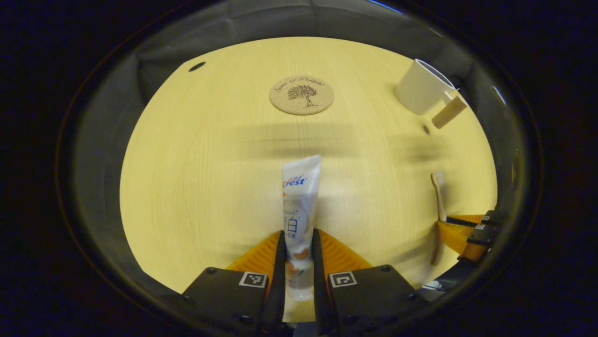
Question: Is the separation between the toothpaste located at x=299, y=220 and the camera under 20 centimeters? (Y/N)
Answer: Y.

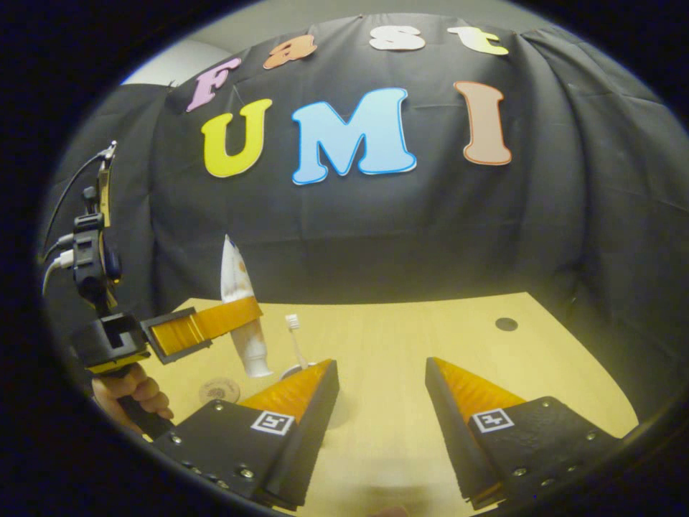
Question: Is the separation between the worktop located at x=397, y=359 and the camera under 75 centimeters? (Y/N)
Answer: Y.

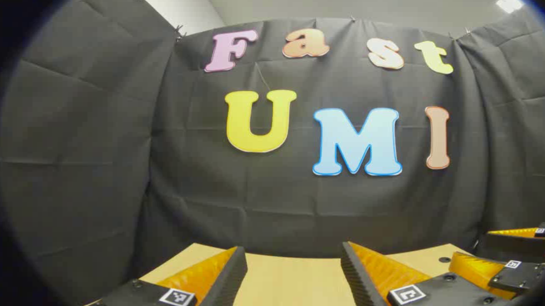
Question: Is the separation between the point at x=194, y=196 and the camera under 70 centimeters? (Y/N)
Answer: N.

